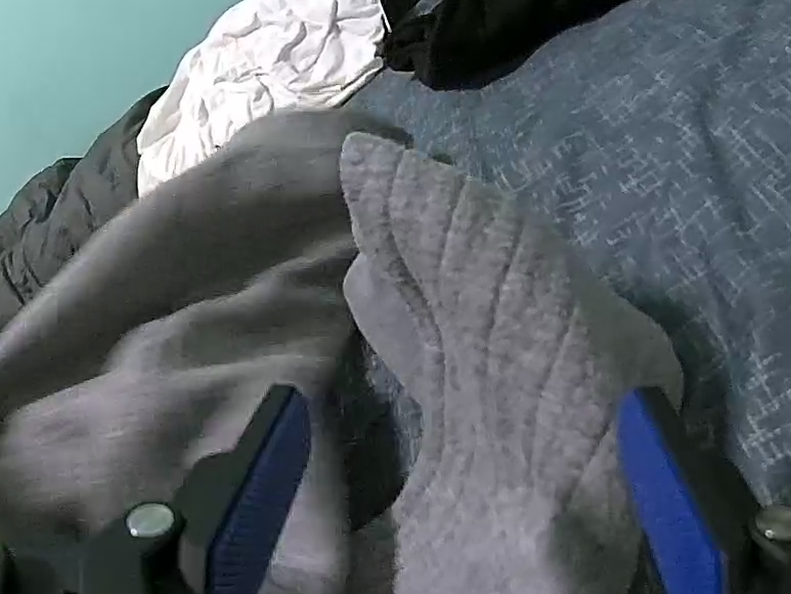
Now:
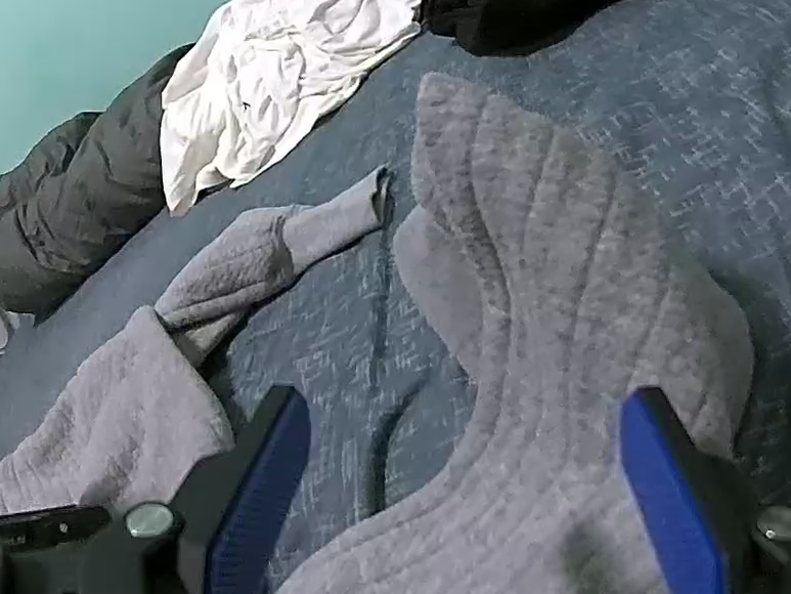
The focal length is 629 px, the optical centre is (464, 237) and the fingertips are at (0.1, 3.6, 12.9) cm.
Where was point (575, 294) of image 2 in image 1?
[485, 333]
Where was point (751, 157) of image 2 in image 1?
[683, 182]
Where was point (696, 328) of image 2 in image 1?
[599, 360]
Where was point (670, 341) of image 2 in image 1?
[572, 374]
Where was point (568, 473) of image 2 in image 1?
[501, 496]
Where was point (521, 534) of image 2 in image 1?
[464, 554]
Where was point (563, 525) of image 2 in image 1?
[495, 546]
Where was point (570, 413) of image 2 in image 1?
[494, 441]
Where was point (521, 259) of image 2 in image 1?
[438, 302]
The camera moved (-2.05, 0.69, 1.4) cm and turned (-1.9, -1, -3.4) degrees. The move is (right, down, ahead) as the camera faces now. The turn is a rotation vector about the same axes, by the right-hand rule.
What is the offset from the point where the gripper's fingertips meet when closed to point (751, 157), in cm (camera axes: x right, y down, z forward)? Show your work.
Same point in image 1: (683, 182)
Lens distortion: too large to triangulate
Depth ≈ 24.9 cm
Right of the camera ≈ 12.3 cm
Down from the camera ≈ -3.5 cm
From the fingertips = (right, down, depth) - fingertips = (12.3, -3.5, 24.9) - (0.1, 3.6, 12.9) = (12.2, -7.1, 12.0) cm
Between the fingers? no
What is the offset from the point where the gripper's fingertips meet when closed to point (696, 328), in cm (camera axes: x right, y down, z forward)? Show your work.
Same point in image 1: (599, 360)
Lens distortion: too large to triangulate
Depth ≈ 15.7 cm
Right of the camera ≈ 6.1 cm
Down from the camera ≈ 2.4 cm
From the fingertips = (right, down, depth) - fingertips = (6.1, 2.4, 15.7) - (0.1, 3.6, 12.9) = (6.0, -1.2, 2.8) cm
Between the fingers? no
